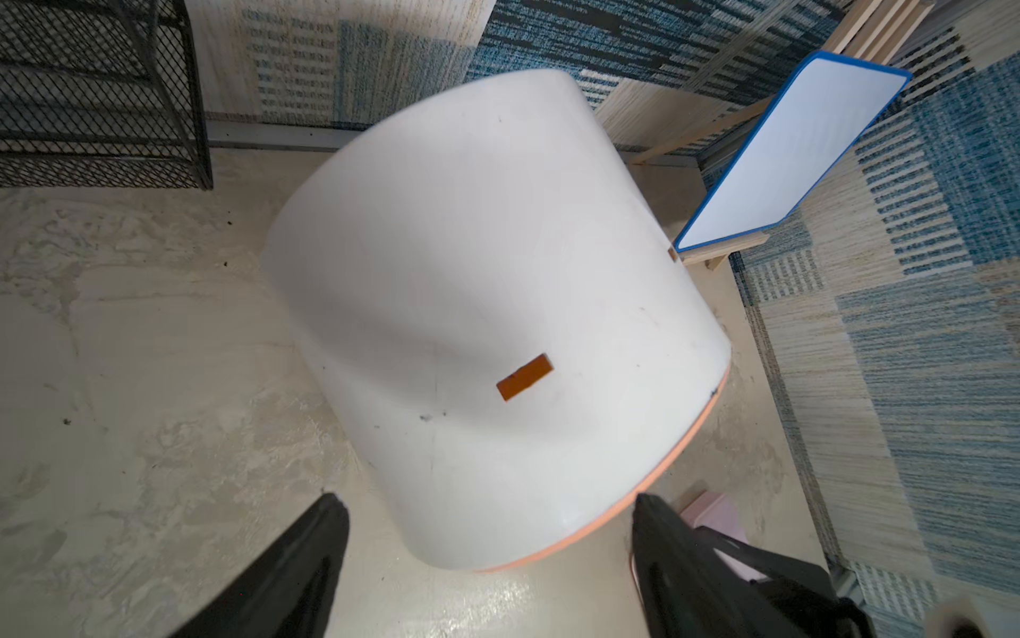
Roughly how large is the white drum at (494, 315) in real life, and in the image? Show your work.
Real span ≈ 16.8 cm
Opposite edges: (383, 121), (610, 517)
Span in the image = sqrt((610 - 383)^2 + (517 - 121)^2) = 456 px
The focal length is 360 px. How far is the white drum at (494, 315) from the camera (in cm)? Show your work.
Depth = focal length * real span / span in the image = 360 * 16.8 / 456 = 13.3 cm
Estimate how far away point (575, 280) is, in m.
0.145
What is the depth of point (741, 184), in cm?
41.2
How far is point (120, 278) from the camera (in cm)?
27.4
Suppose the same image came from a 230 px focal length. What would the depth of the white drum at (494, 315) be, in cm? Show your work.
Depth = focal length * real span / span in the image = 230 * 16.8 / 456 = 8.5 cm
